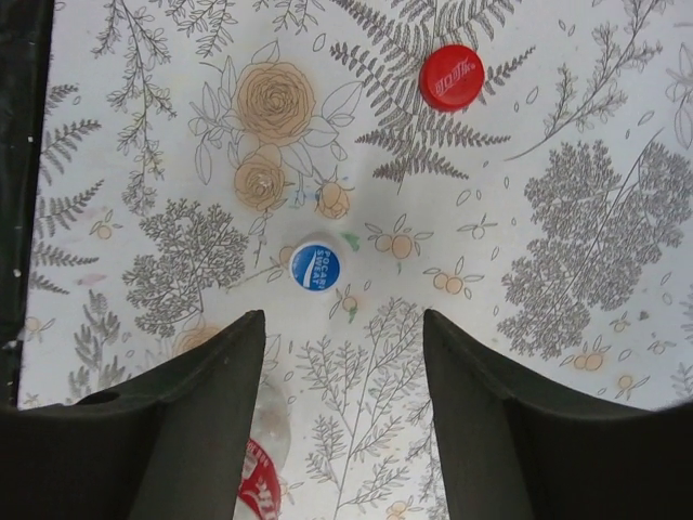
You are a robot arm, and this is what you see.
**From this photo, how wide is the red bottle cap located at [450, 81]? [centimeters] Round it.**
about 3cm

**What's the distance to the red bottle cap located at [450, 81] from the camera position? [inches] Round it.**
about 8in

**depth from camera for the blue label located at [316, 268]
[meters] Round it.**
about 0.22m

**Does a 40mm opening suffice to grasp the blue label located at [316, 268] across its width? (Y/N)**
Y

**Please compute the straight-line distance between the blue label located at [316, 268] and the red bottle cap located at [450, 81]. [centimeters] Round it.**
about 11cm

